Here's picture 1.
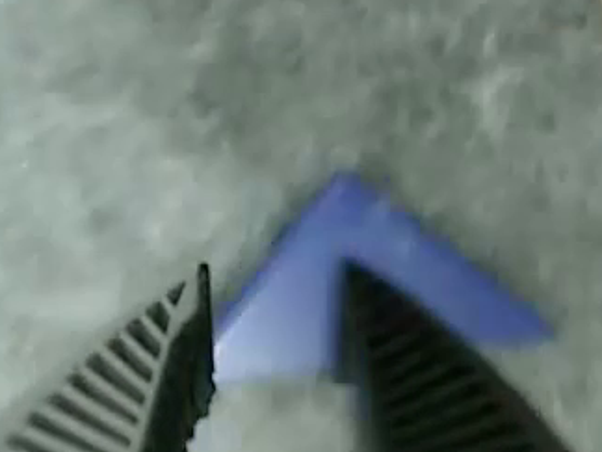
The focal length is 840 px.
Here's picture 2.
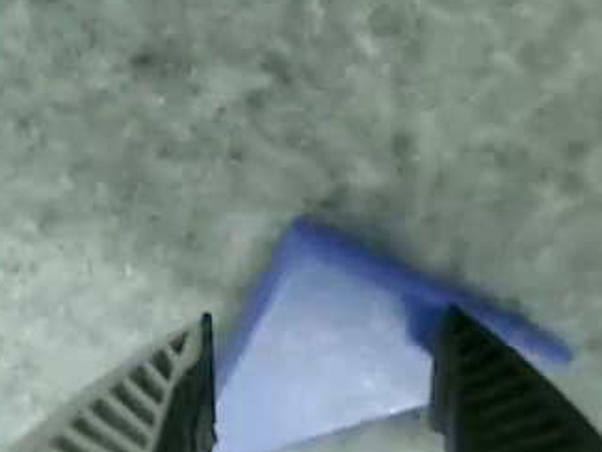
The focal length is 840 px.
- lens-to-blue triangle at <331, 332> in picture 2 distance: 124 mm.
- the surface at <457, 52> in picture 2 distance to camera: 114 mm.
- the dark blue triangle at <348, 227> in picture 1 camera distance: 145 mm.
